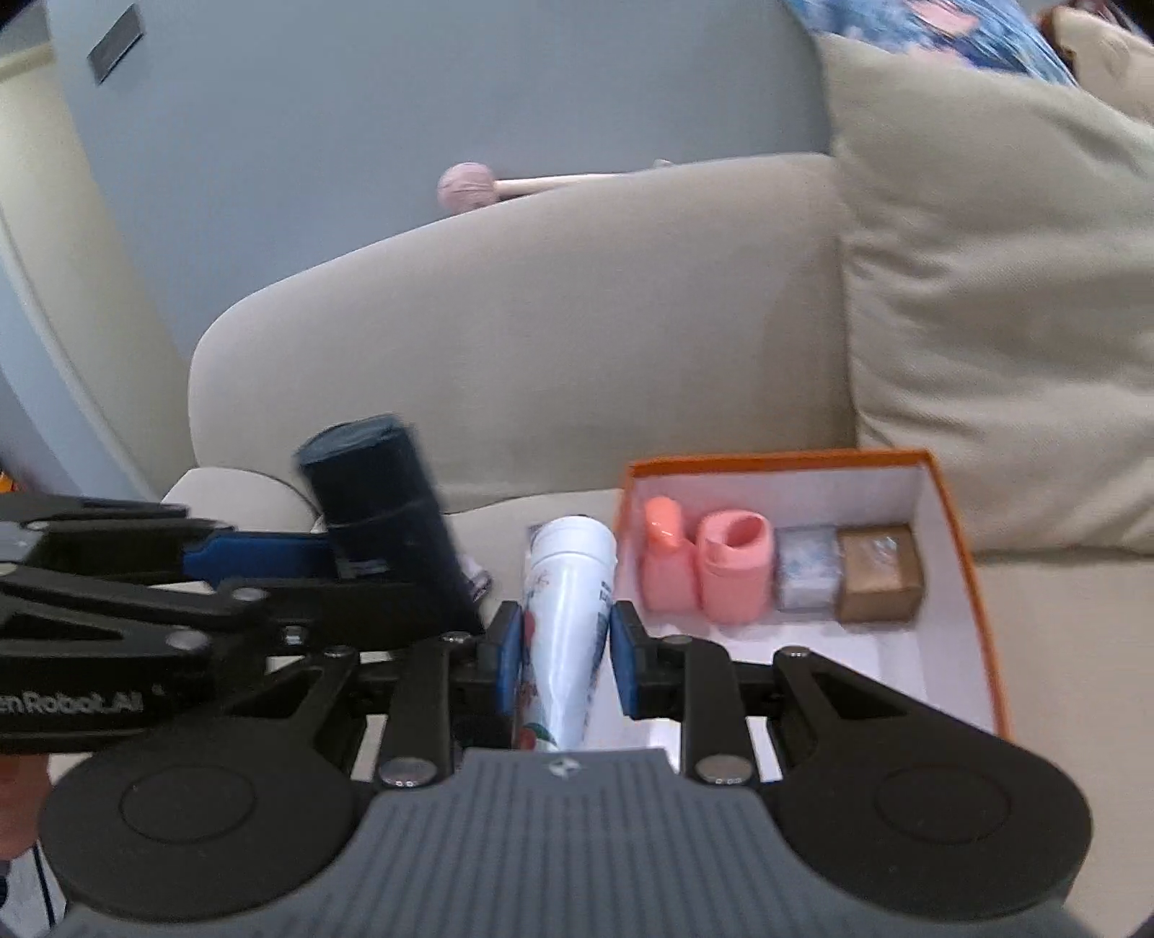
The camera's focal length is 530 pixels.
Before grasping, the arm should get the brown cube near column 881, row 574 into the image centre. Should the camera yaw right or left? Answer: right
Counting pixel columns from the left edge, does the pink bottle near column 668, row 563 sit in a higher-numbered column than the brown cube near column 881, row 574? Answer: no
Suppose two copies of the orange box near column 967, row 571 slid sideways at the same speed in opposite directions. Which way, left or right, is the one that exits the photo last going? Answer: left
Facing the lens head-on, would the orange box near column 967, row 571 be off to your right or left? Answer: left
